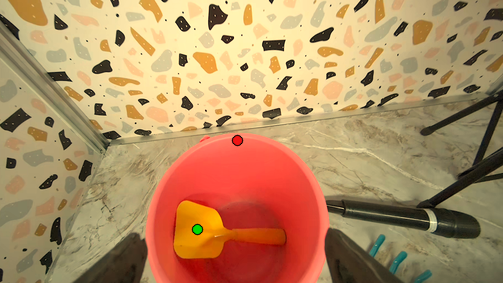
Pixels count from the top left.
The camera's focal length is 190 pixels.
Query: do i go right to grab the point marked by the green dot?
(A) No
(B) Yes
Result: A
